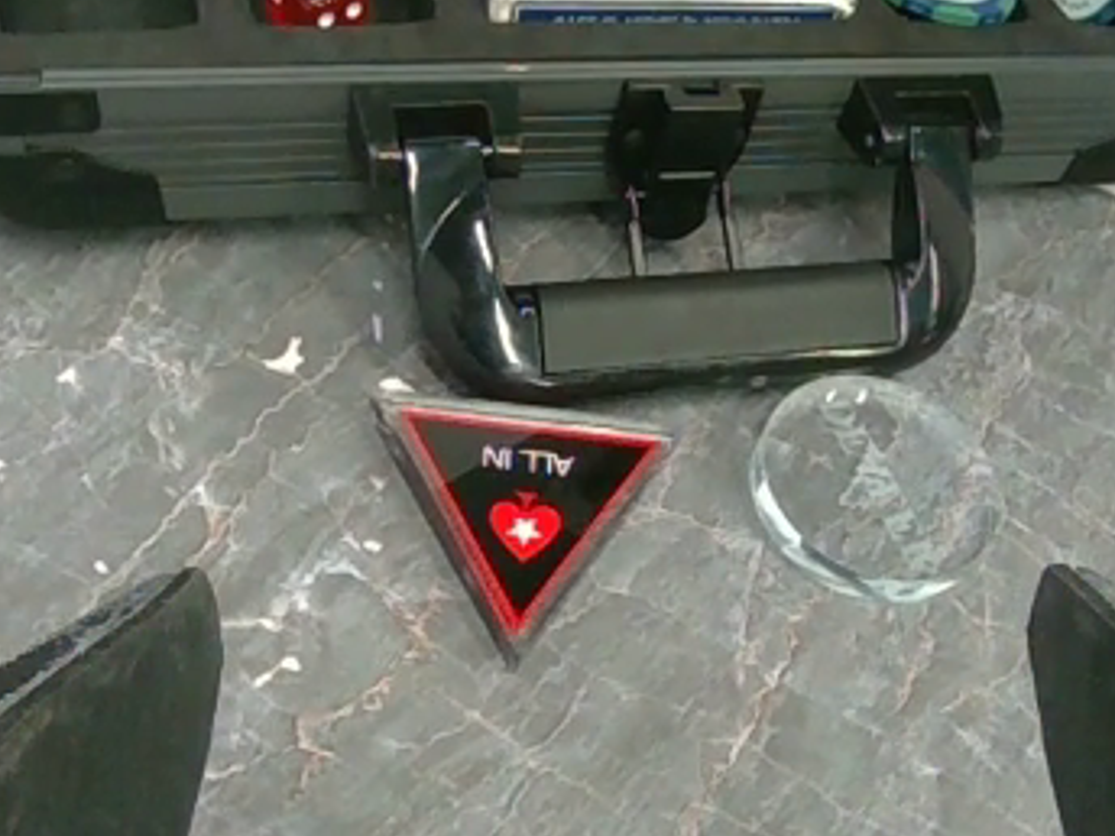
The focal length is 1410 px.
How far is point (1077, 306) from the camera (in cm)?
38.1
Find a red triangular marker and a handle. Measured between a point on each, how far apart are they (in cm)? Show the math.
Red triangular marker: at (523, 477), depth ≈ 30.1 cm
Handle: at (539, 345), depth ≈ 30.8 cm
Difference across the image ≈ 2.9 cm
Depth difference = 30.8 - 30.1 = 0.7 cm
Total distance = √(difference across the image² + depth difference²) = √(2.9² + 0.7²) = 3.0 cm
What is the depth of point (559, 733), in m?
0.276
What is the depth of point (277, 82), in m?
0.293
